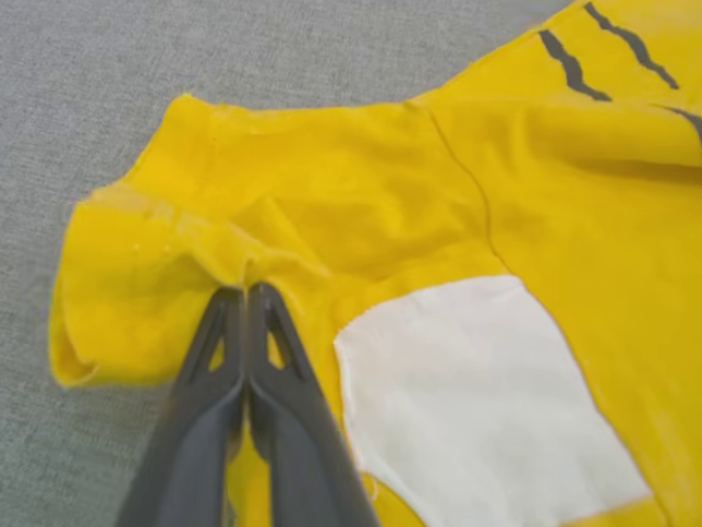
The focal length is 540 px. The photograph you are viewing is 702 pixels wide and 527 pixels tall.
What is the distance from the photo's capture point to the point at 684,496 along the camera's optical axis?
5.36 inches

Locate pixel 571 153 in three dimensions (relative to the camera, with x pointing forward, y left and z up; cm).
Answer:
(17.7, -6.5, 3.3)

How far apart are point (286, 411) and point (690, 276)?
0.14 meters

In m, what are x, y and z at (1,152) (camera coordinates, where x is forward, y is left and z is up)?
(0.153, 0.113, 0.037)

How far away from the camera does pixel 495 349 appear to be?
145 millimetres

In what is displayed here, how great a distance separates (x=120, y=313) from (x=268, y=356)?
0.04 meters

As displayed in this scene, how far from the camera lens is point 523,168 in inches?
6.81

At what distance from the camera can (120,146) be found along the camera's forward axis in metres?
0.16

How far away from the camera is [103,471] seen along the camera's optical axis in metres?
0.12

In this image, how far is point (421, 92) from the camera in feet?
0.64

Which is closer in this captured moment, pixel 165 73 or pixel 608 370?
pixel 608 370

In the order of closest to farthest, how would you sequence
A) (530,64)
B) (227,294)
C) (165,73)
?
(227,294) → (165,73) → (530,64)

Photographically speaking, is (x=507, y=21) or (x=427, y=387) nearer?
(x=427, y=387)

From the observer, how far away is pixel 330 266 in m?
0.15

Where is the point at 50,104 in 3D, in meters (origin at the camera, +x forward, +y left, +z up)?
(0.167, 0.103, 0.056)

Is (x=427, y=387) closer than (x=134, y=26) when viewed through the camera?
Yes

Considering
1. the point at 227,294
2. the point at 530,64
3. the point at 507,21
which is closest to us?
the point at 227,294

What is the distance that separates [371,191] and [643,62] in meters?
0.13

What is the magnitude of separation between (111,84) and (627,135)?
16.6 centimetres

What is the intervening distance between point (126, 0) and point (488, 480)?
0.21 m

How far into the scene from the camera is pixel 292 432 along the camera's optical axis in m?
0.07

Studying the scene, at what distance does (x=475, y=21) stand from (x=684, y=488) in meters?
0.17

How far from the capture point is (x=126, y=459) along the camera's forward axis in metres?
0.12
